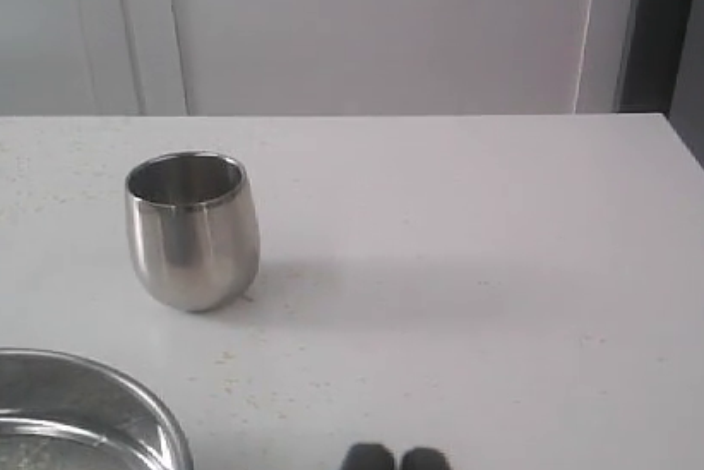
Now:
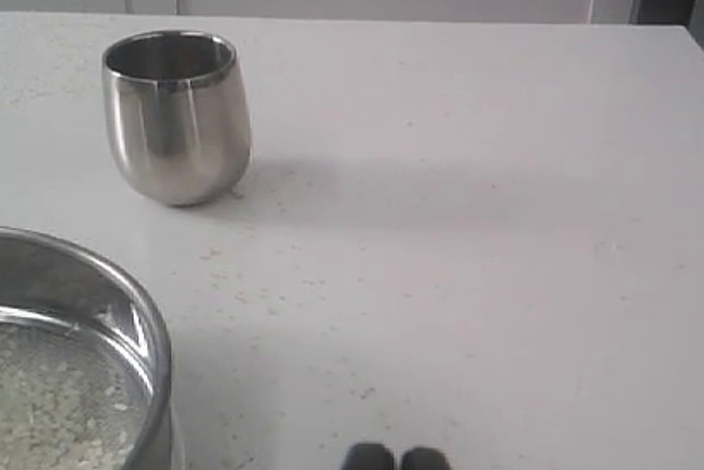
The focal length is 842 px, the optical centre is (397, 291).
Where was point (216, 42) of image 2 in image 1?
[228, 162]
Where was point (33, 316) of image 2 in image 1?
[64, 428]
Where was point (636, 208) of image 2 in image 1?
[618, 301]
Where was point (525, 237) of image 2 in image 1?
[515, 333]
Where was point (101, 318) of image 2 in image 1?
[126, 428]
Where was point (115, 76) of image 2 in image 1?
[136, 200]
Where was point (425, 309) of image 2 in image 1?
[424, 408]
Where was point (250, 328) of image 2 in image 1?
[263, 432]
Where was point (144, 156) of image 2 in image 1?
[162, 269]
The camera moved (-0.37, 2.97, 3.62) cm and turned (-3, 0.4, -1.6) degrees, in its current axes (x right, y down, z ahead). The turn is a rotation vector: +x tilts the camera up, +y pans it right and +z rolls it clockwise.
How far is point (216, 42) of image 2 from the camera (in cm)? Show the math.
Match in image 1: (228, 162)
Lens distortion: small
Without the rotation = (228, 162) rotated by (3, -0.4, 1.6) degrees = (225, 111)
Parallax in y = 111 - 42 = 69 px
Pixels from centre = 111 - 291 = -180 px
Depth = (focal length * move down - pixels from centre * move ahead) / parallax = (842 * 2.97 - (-180) * 3.62) / 69 = (2500.74 - (-651.6)) / 69 = 3152.34 / 69 = 45.7 cm
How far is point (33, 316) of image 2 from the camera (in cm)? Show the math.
Match in image 1: (64, 428)
Lens distortion: small
Without the rotation = (64, 428) rotated by (3, -0.4, 1.6) degrees = (56, 374)
Parallax in y = 374 - 316 = 58 px
Pixels from centre = 374 - 291 = 83 px
Depth = (focal length * move down - pixels from centre * move ahead) / parallax = (842 * 2.97 - 83 * 3.62) / 58 = (2500.74 - 300.46) / 58 = 2200.28 / 58 = 37.9 cm
